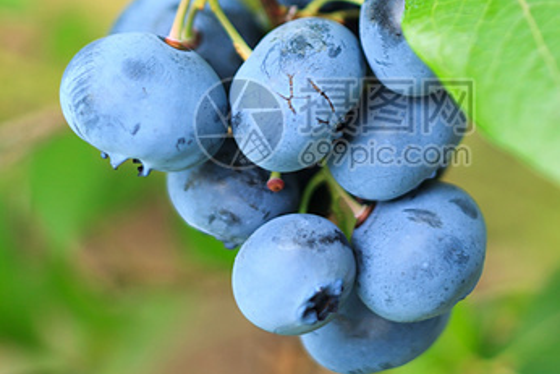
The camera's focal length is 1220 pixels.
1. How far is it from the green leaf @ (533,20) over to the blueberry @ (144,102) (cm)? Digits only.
3.7
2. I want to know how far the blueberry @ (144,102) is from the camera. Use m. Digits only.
0.114
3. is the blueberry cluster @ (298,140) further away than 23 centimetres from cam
no
